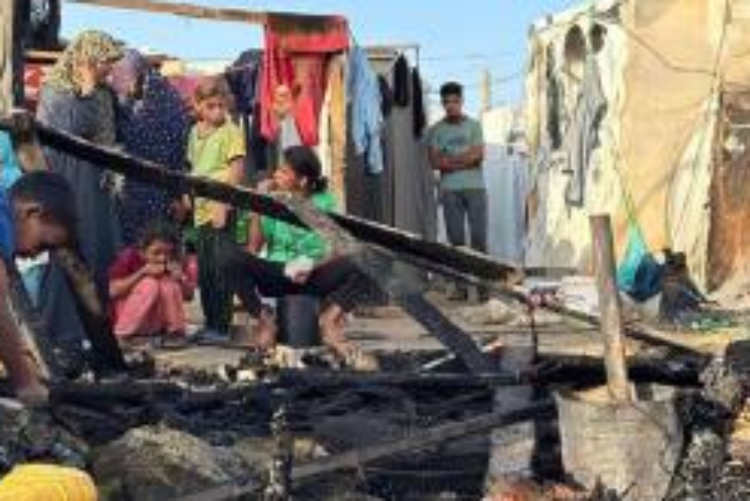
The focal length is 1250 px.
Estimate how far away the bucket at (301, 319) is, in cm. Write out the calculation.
Edges: (298, 295), (298, 348)
Real size ~ 31.9 cm
Size in the image = 348 - 295 = 53 px
Distance = focal length * real size / size in the image = 1250 * 31.9 / 53 = 752.4 cm
